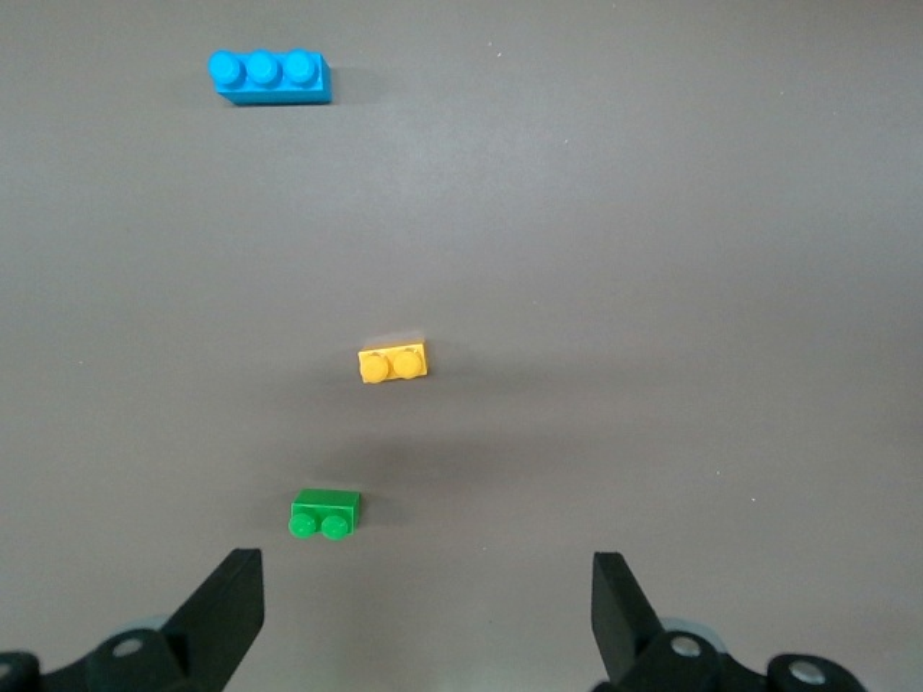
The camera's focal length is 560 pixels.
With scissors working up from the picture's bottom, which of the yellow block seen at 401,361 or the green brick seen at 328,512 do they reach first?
The green brick
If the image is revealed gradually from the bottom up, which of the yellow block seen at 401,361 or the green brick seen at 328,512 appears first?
The green brick
